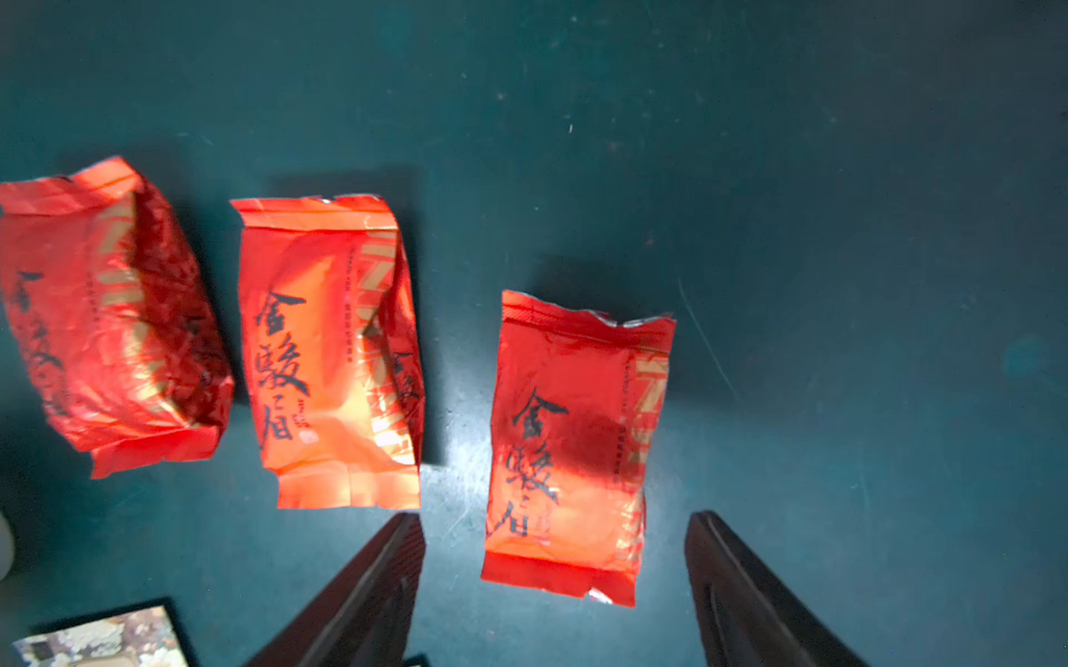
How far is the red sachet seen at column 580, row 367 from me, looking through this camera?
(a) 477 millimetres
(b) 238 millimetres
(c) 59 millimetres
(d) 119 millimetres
d
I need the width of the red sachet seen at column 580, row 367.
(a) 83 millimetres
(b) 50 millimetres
b
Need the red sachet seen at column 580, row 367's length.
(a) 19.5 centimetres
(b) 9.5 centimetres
b
